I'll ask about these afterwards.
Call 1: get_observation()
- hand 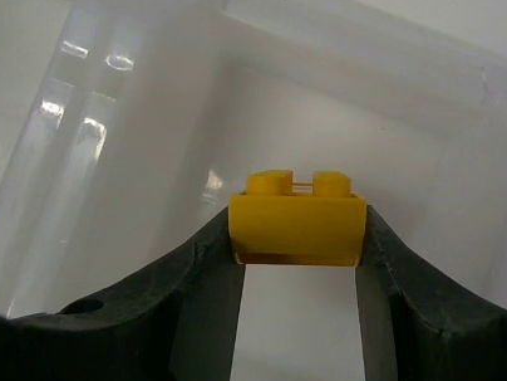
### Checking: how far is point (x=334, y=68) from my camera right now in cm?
16.7 centimeters

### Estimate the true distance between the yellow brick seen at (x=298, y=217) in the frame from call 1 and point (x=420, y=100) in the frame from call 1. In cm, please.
7.7 centimeters

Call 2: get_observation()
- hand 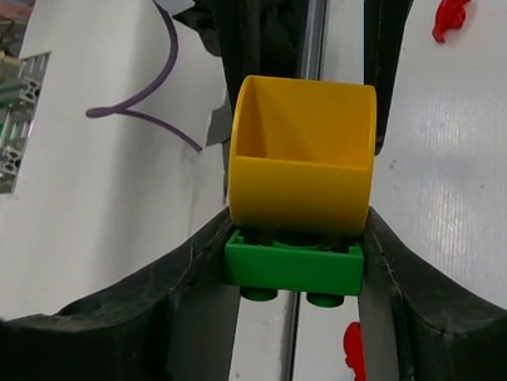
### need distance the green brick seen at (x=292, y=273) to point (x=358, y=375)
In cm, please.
32.3 centimeters

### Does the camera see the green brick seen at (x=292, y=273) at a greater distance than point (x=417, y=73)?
No

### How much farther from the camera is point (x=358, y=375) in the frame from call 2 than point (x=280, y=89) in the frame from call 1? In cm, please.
20.2 centimeters

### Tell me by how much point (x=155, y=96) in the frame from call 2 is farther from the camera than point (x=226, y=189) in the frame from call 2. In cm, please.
12.5 centimeters

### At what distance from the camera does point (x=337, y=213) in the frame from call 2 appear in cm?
11.0 centimeters

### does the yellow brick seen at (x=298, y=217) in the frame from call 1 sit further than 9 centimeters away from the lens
Yes

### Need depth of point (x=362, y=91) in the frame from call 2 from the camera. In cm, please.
11.4 centimeters

